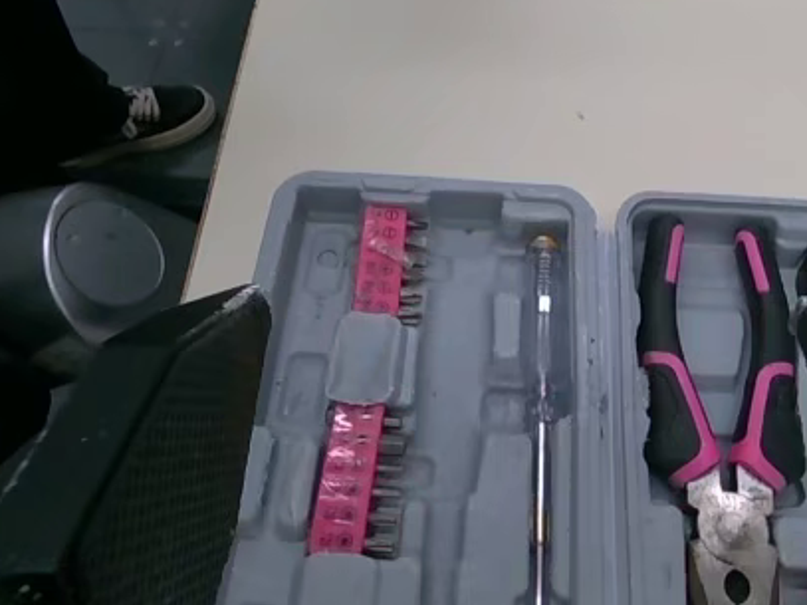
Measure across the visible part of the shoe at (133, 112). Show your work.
Real size ≈ 8.9 cm
Endpoints: (129, 89), (142, 151)
Apparent size = √((142 - 129)² + (151 - 89)²) = 63 px
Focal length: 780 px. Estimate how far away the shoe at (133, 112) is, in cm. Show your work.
Distance = focal length · real size / apparent size = 780 · 8.9 / 63 = 110.2 cm
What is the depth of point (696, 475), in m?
0.236
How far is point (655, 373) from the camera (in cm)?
25.4
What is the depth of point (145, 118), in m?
1.090
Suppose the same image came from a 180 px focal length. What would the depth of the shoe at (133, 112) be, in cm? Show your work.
Distance = focal length · real size / apparent size = 180 · 8.9 / 63 = 25.4 cm
